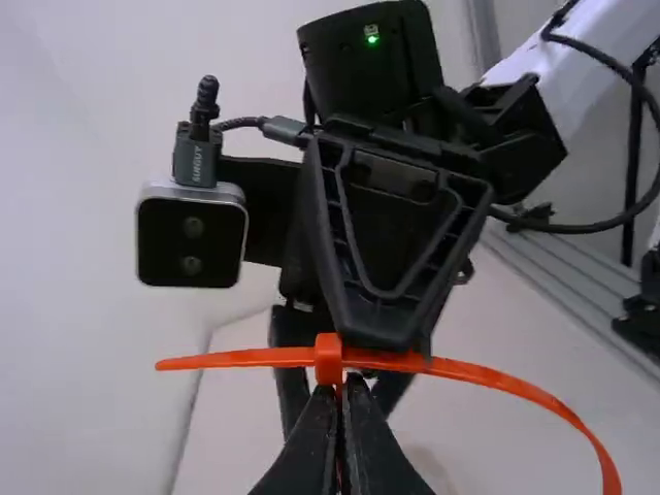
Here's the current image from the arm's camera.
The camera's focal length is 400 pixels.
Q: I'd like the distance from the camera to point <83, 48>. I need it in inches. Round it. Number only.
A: 29
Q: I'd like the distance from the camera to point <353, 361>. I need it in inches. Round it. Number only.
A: 4
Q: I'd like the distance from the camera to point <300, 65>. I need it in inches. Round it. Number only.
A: 31
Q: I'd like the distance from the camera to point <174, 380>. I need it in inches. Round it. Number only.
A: 30
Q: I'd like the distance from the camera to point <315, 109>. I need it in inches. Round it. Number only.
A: 9
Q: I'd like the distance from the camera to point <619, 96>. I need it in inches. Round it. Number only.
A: 33
